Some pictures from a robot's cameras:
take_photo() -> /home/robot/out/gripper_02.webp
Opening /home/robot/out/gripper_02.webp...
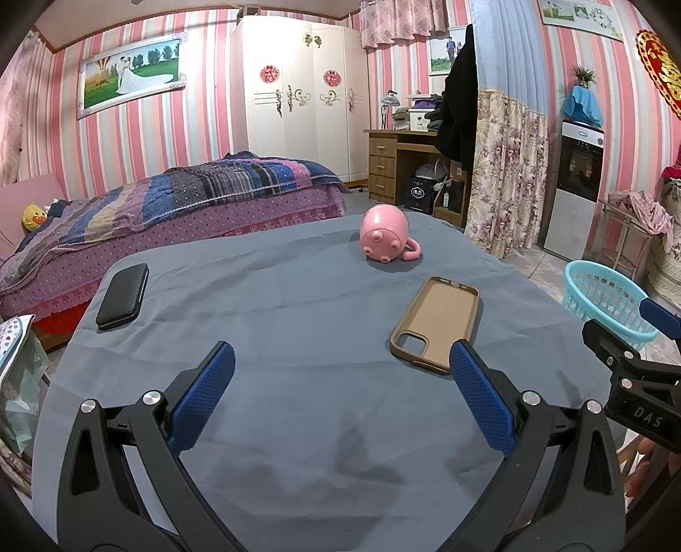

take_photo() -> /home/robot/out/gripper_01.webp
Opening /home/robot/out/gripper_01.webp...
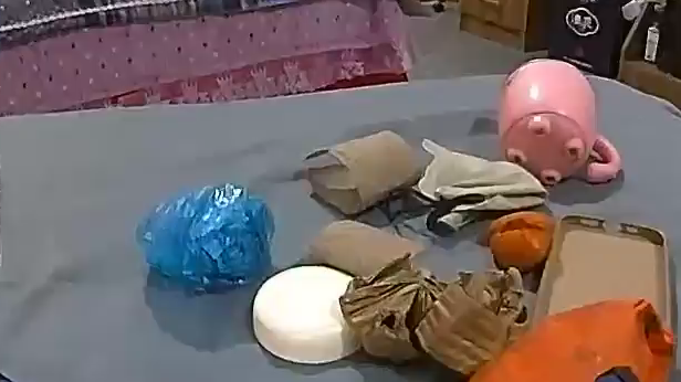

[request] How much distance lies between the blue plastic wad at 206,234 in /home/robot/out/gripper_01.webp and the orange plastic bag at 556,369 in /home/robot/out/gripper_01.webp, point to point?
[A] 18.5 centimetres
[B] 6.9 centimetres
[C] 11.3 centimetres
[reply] A
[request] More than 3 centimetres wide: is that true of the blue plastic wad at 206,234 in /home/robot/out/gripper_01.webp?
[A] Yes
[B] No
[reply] A
